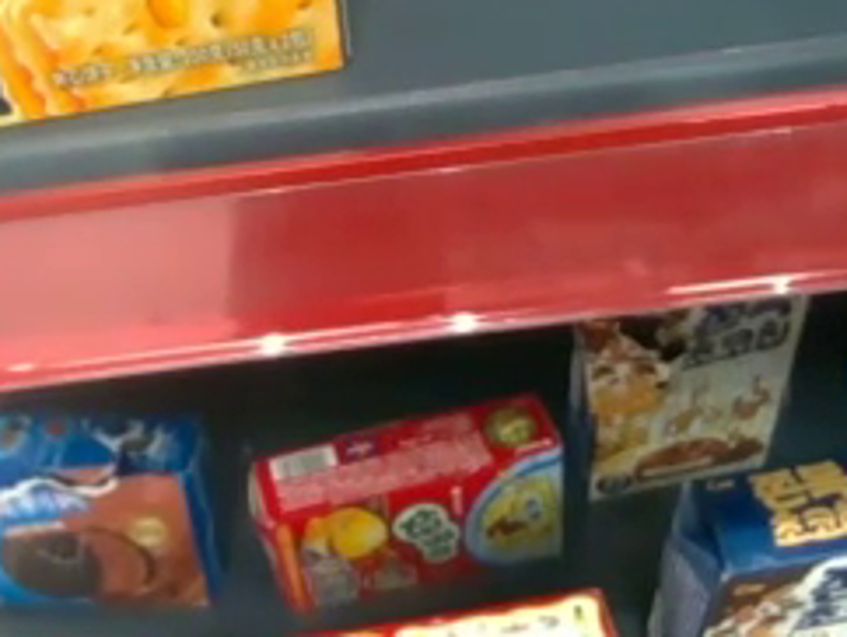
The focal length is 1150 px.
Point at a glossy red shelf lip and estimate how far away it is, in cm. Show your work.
Position in the image: (841, 187)
Edges: (327, 154), (350, 345)
Span in the image = √((350 − 327)² + (345 − 154)²) = 192 px
True span ≈ 3.9 cm
Distance from the camera = focal length × true span ÷ span in the image = 1150 × 3.9 ÷ 192 = 23.4 cm
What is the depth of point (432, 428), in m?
0.541
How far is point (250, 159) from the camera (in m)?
0.228
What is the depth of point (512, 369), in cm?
58.1
